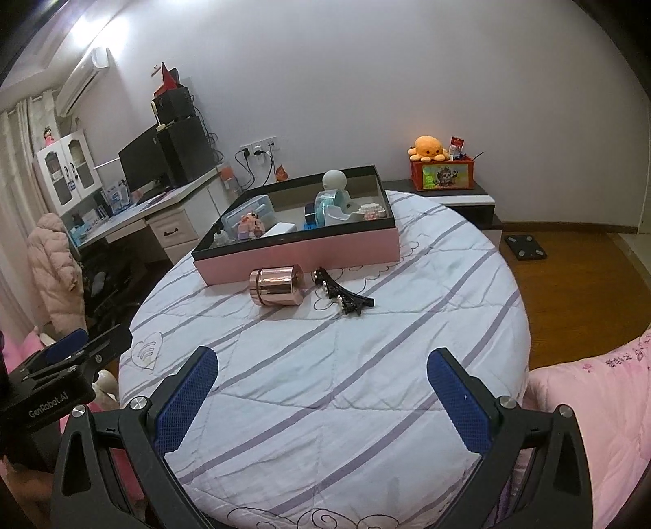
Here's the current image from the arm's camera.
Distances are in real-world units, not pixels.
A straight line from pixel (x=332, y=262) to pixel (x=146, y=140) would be 168.6 cm long.
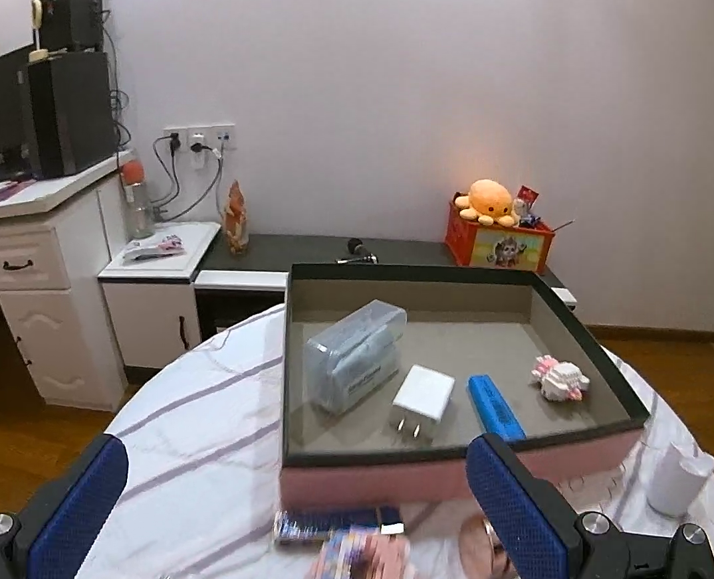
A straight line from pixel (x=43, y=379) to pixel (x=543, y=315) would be 136.8 cm long.
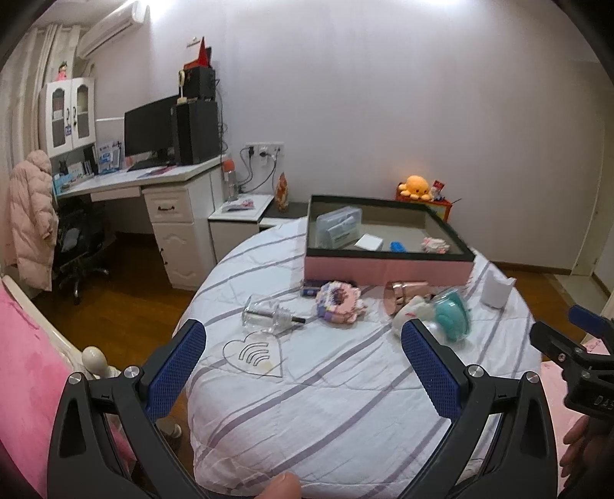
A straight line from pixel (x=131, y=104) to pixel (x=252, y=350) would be 209.2 cm long.
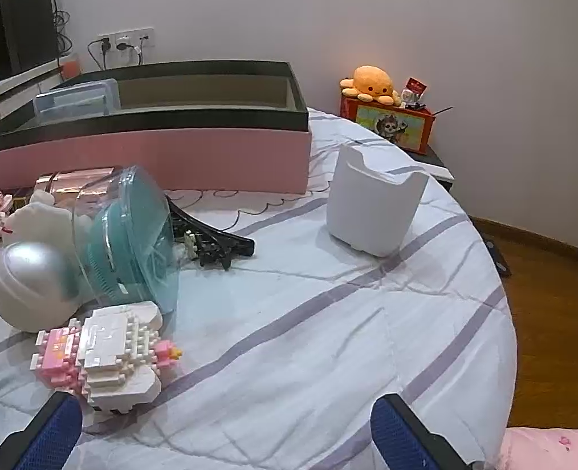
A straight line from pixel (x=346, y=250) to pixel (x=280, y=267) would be 4.3 cm long.
